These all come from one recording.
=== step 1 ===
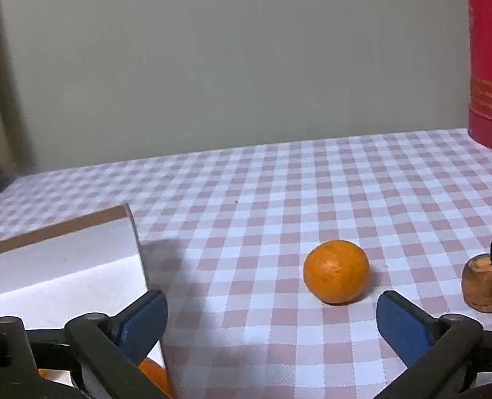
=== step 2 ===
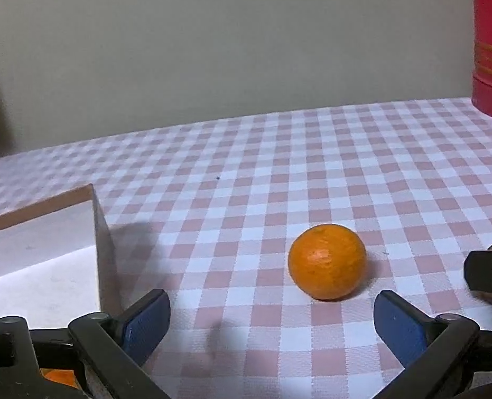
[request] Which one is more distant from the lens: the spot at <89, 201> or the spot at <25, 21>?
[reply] spot at <25, 21>
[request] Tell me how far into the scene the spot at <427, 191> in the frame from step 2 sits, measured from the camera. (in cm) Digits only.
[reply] 26.0
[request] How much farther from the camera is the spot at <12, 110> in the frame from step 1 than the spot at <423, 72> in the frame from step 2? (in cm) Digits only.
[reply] 15.2
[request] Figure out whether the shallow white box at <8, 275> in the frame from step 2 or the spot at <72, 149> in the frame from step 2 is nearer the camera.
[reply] shallow white box at <8, 275> in the frame from step 2
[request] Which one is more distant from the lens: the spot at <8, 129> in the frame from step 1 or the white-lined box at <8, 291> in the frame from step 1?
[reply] spot at <8, 129> in the frame from step 1
